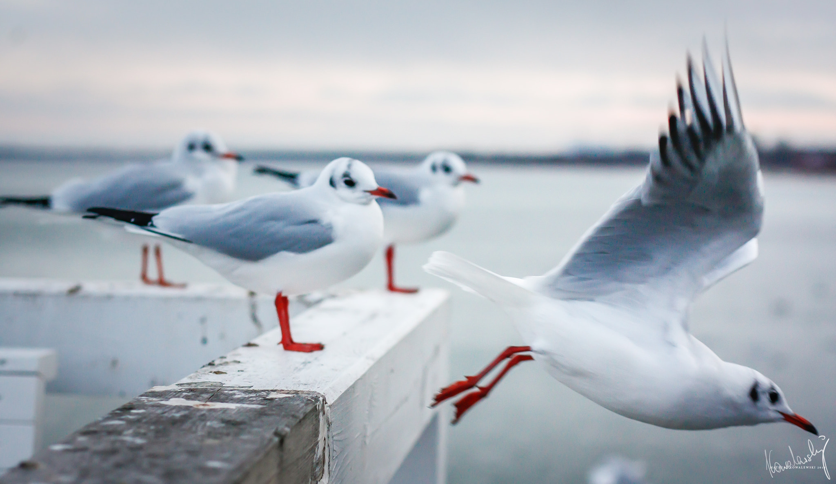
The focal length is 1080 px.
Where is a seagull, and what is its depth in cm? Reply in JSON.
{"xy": [648, 283], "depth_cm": 102.9}
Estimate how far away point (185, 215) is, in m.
1.212
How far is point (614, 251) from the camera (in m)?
1.026
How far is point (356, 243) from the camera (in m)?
1.173
